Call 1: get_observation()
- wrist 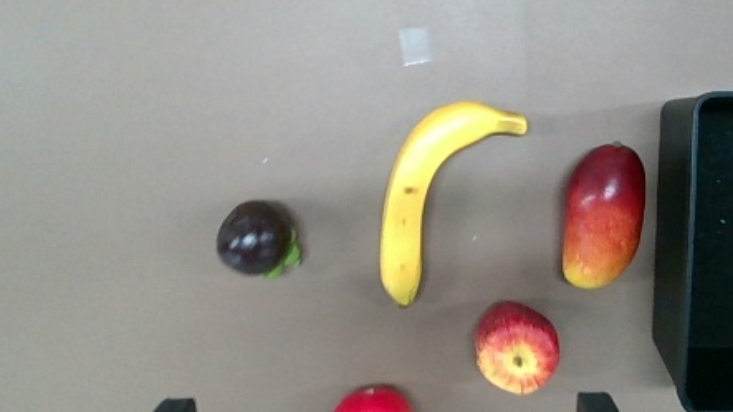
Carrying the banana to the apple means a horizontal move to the right in the frame.
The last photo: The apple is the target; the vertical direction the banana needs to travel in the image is down.
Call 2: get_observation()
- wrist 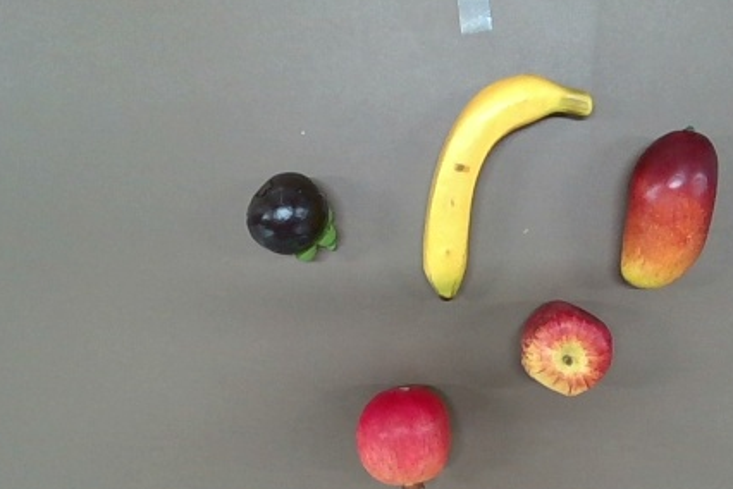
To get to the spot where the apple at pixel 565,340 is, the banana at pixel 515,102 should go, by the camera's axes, 3.7 cm right, 17.5 cm down and 0.0 cm forward.
